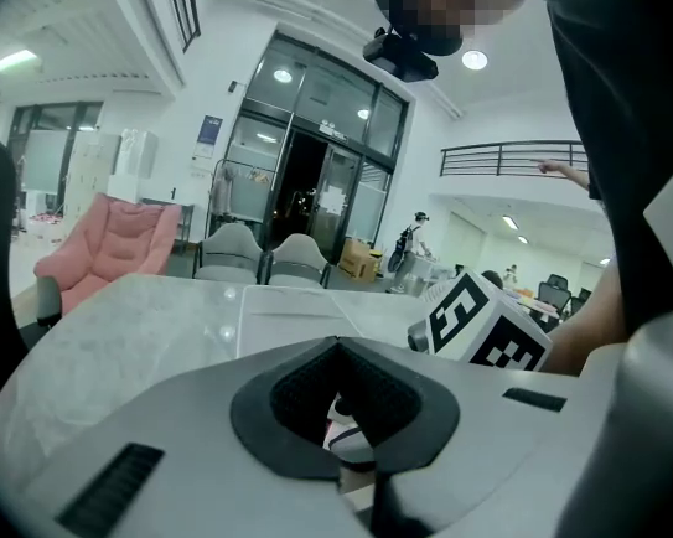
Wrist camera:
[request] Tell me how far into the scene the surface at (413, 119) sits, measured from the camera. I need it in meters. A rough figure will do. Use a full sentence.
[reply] The surface at (413, 119) appears at a camera distance of 3.49 m.
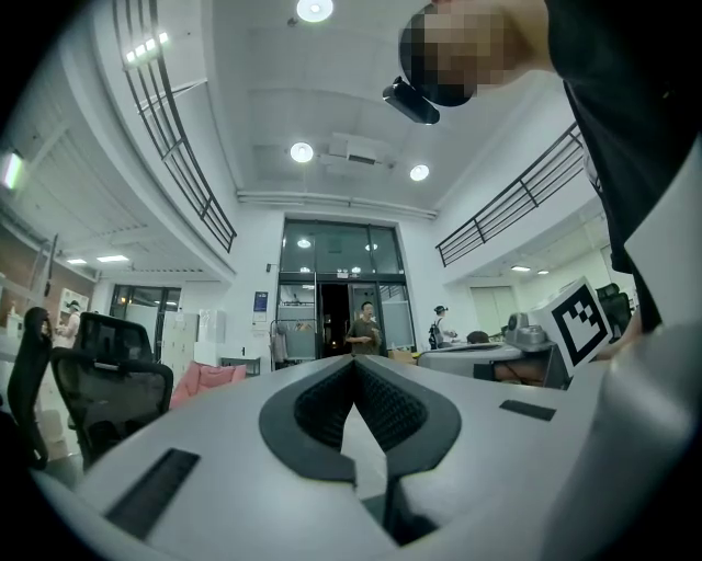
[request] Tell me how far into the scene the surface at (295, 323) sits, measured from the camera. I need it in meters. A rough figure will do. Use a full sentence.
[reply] The surface at (295, 323) appears at a camera distance of 3.59 m.
